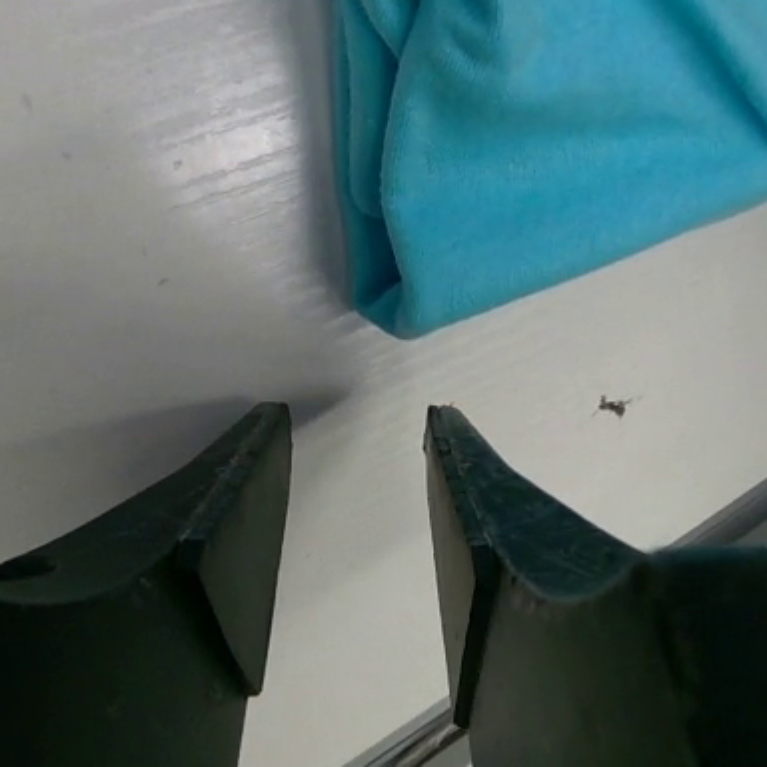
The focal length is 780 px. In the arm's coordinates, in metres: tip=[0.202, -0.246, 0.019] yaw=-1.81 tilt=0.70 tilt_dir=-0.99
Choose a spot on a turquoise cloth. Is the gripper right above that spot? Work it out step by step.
Turquoise cloth: at (610, 42)
Going straight down, the gripper lands at: (329, 393)
Offset right in the picture: about 0.041 m
Offset up in the picture: about 0.068 m
Picture right, in the arm's axes = (cos(yaw), sin(yaw)) = (cos(-1.81), sin(-1.81)) = (-0.237, -0.972)
Picture up, in the arm's axes = (-sin(yaw), cos(yaw)) = (0.972, -0.237)
Move = offset right * picture right + offset up * picture up = 0.041 * (-0.237, -0.972) + 0.068 * (0.972, -0.237) = (0.056, -0.056) m
Goal = tip + move = (0.202, -0.246) + (0.056, -0.056) = (0.258, -0.302) m
Distance to move = sqrt(0.056^2 + (-0.056)^2) = 0.079 m
Lined up (within 0.02 m)? 0.079 >= 0.02, so no
